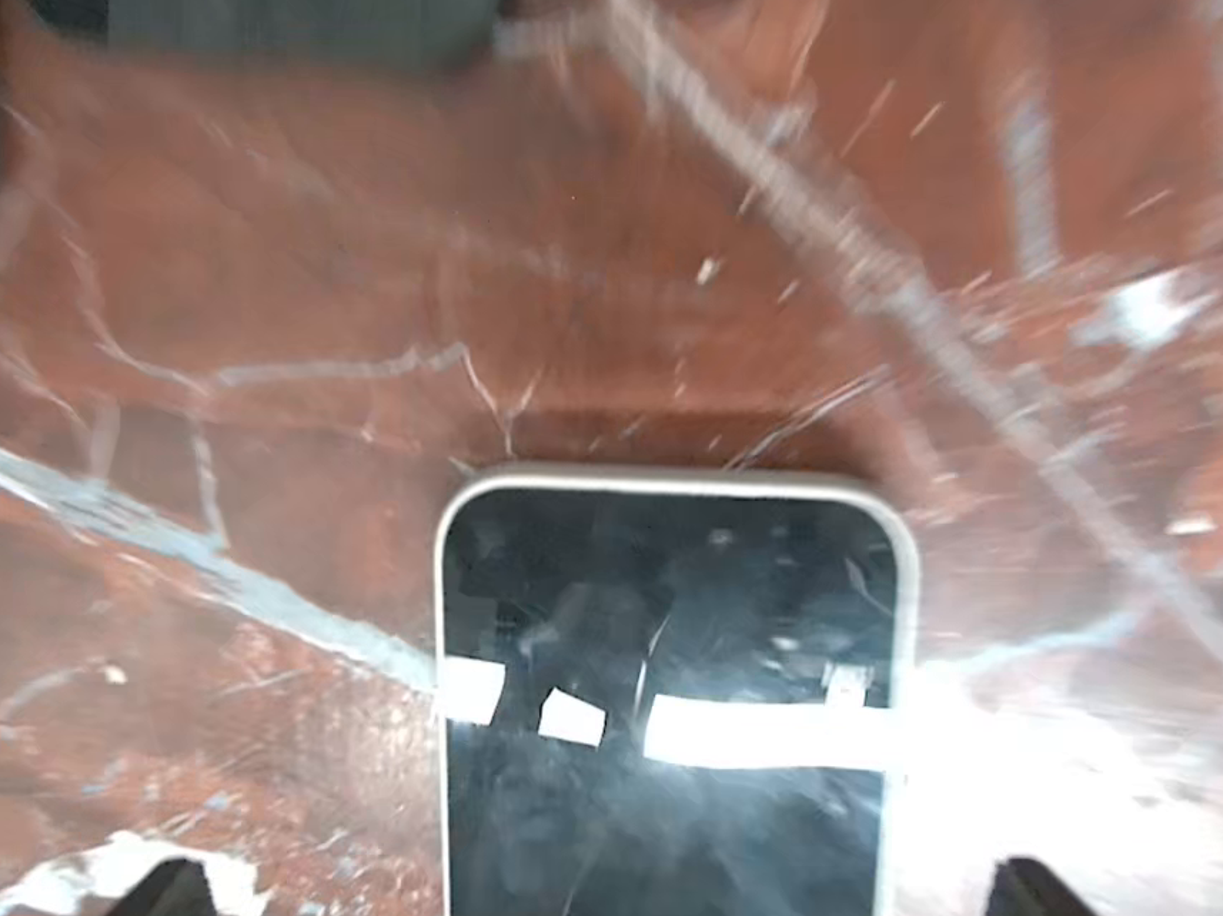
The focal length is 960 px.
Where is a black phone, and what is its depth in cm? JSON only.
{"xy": [668, 621], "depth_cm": 14.6}
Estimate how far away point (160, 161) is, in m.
0.147
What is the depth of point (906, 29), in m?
0.138
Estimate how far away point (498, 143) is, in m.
0.144
